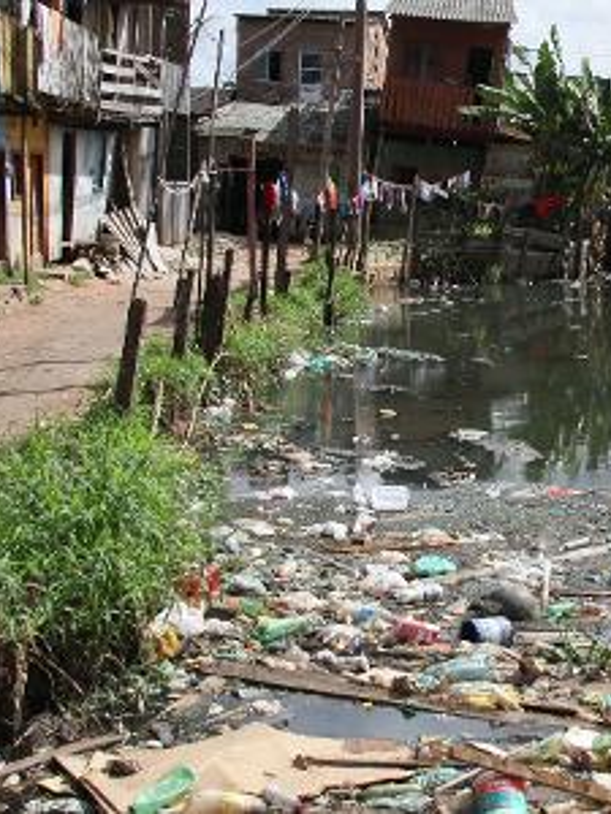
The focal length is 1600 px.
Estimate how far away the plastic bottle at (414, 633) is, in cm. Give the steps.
Edges: (392, 630), (441, 634)
Actual size ≈ 24.4 cm
Size in pixels = √((441 − 392)² + (634 − 630)²) = 49 px
Distance from the camera = focal length × actual size / size in pixels = 1600 × 24.4 / 49 = 796.7 cm
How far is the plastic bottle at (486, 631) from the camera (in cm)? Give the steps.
Edges: (458, 631), (514, 631)
Actual size ≈ 28.5 cm
Size in pixels = 514 − 458 = 56 px
Distance from the camera = focal length × actual size / size in pixels = 1600 × 28.5 / 56 = 814.3 cm
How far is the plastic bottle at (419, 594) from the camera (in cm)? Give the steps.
Edges: (393, 593), (444, 593)
Actual size ≈ 28.7 cm
Size in pixels = 444 − 393 = 51 px
Distance from the camera = focal length × actual size / size in pixels = 1600 × 28.7 / 51 = 900.4 cm
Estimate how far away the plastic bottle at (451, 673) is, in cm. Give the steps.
Edges: (419, 675), (494, 665)
Actual size ≈ 35.0 cm
Size in pixels = √((494 − 419)² + (675 − 665)²) = 76 px
Distance from the camera = focal length × actual size / size in pixels = 1600 × 35.0 / 76 = 736.8 cm
